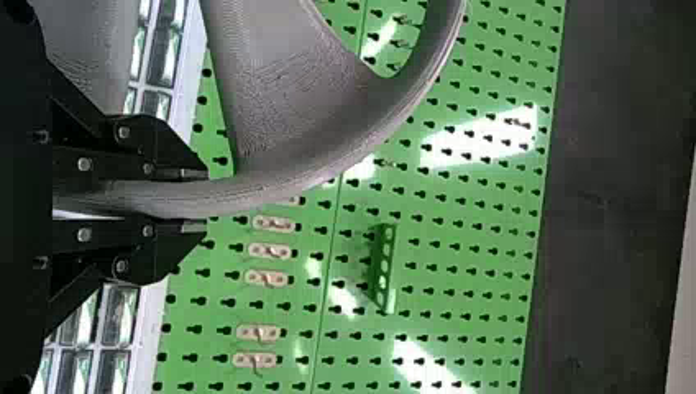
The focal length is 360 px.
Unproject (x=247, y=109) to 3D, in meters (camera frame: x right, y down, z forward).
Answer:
(-0.043, -0.038, 0.149)

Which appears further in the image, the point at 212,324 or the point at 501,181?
the point at 501,181

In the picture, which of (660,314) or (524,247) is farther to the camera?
(660,314)

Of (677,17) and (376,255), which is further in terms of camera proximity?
(677,17)

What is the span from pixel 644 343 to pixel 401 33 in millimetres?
1114

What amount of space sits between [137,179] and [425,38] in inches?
5.44

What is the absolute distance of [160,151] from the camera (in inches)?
4.90

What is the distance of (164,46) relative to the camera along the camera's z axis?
1.514 ft

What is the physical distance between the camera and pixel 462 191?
76.8 cm

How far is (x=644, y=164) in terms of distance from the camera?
1009 millimetres

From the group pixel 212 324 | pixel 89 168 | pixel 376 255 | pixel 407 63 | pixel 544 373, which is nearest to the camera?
pixel 89 168

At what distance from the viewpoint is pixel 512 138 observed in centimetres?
80.7

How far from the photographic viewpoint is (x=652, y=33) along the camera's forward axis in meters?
1.000

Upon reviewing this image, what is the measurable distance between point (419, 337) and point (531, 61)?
0.678 meters

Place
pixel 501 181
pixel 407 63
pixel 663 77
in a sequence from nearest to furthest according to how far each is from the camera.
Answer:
pixel 407 63 < pixel 501 181 < pixel 663 77

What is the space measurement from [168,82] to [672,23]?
134.9cm

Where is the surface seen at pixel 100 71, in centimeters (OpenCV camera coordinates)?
(-8.8, -4.6, 12.4)

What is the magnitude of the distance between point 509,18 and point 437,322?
70.0cm

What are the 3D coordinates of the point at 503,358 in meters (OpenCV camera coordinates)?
(0.348, 0.359, 0.799)

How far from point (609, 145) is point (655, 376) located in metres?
0.704

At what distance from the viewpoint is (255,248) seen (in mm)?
642

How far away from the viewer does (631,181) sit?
39.25 inches

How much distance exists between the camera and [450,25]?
0.533 ft
